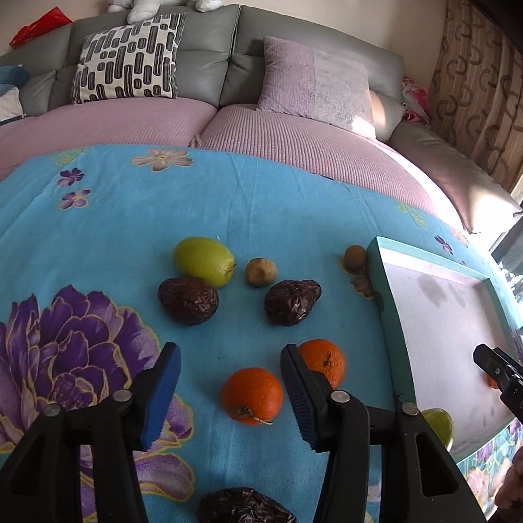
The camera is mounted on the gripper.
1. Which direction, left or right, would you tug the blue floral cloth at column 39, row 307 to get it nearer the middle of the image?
right
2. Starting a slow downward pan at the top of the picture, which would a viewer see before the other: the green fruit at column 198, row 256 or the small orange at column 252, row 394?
the green fruit
